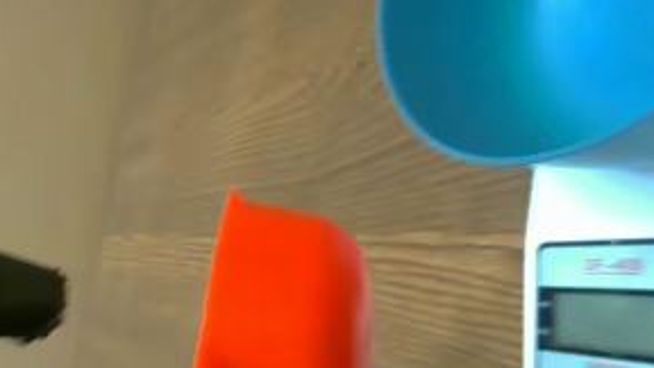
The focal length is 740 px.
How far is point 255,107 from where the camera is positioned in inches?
24.08

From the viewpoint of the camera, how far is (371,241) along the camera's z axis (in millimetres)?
438

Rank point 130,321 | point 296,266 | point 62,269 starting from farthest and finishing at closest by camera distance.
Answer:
point 62,269 > point 130,321 > point 296,266

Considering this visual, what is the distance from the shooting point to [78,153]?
875 millimetres

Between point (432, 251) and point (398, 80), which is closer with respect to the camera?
point (398, 80)

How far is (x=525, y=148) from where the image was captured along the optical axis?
24.6 centimetres

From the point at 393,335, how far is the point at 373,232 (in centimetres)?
6.5

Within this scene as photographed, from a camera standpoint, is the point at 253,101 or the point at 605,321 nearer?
the point at 605,321

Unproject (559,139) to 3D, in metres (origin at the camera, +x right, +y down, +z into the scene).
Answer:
(0.077, -0.014, 0.265)

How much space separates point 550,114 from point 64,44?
0.728 meters

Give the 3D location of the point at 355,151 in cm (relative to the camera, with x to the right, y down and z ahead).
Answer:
(1.6, -2.0, 47.4)

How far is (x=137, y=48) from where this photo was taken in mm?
932

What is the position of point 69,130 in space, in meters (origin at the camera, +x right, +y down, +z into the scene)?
(-0.315, -0.066, 0.869)

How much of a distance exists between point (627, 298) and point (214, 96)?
48.9cm

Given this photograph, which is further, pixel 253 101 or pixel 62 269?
pixel 62 269

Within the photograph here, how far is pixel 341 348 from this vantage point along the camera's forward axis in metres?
0.125

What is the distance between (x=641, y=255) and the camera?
27.1 cm

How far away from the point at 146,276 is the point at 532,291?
20.08 inches

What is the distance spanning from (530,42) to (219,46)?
46.0 centimetres

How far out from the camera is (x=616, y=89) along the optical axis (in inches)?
10.89

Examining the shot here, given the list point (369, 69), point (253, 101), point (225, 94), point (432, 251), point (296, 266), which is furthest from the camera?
point (225, 94)

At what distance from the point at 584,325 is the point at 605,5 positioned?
116mm

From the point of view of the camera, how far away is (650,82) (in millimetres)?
269
